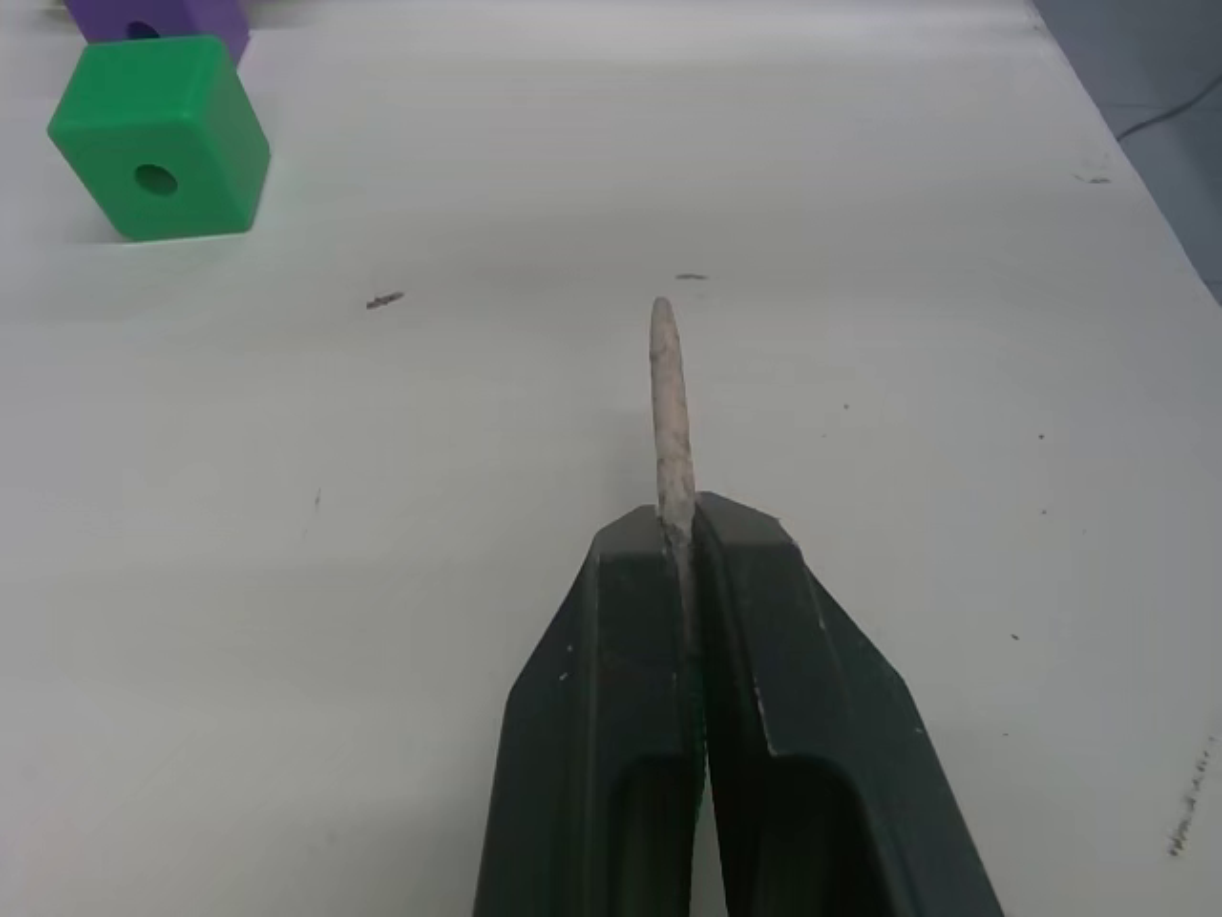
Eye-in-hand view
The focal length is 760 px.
1. Before I pick it up, is the green block at x=155, y=125 wider than 9.7 centimeters? (Y/N)
N.
